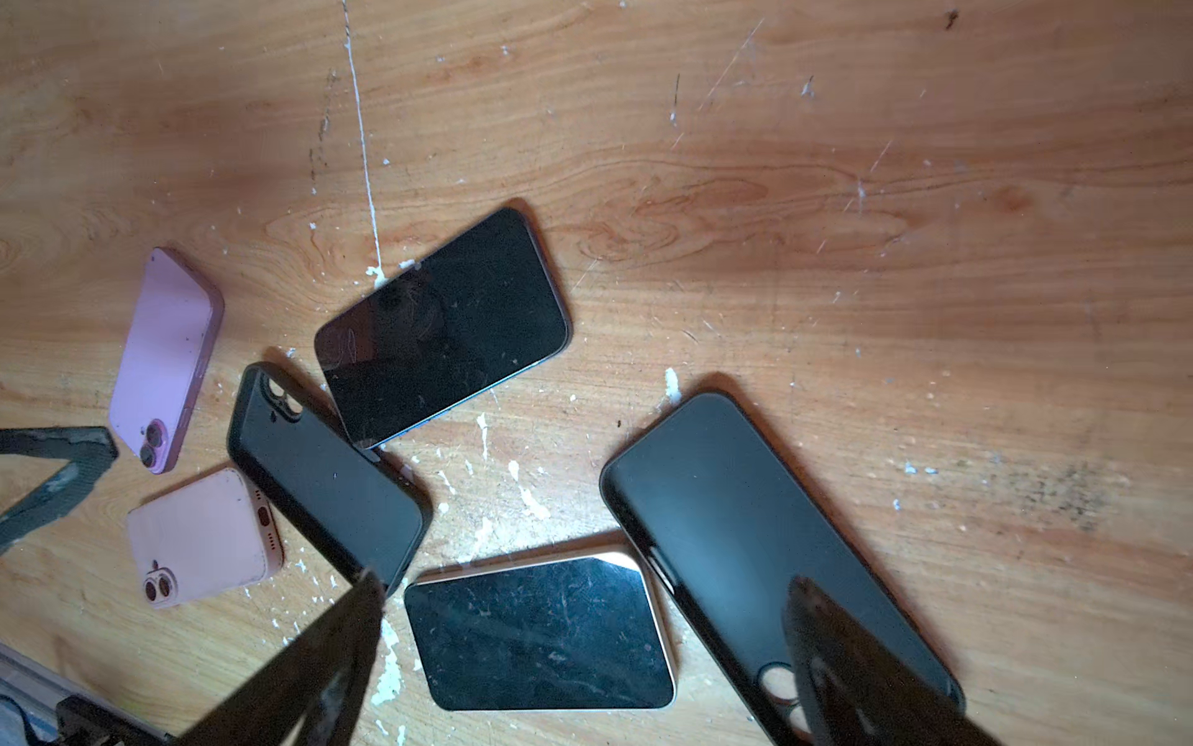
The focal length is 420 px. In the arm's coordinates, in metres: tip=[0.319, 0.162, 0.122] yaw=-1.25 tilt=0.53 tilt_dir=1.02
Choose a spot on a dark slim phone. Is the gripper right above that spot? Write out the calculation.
Dark slim phone: at (540, 633)
Going straight down, the gripper lands at: (657, 463)
Error right in the image ≈ -0.057 m
Error up in the image ≈ -0.085 m
Image right, in the arm's axes = (cos(yaw), sin(yaw)) = (cos(-1.25), sin(-1.25)) = (0.315, -0.949)
Image up, in the arm's axes = (-sin(yaw), cos(yaw)) = (0.949, 0.315)
Move = error right × image right + error up × image up = -0.057 × (0.315, -0.949) + (-0.085) × (0.949, 0.315) = (-0.099, 0.027) m
New position = tip + move = (0.319, 0.162) + (-0.099, 0.027) = (0.220, 0.189) m
Length of the move = √((-0.099)² + 0.027²) = 0.103 m
Lined up (within 0.02 m)? 0.103 ≥ 0.02, so no
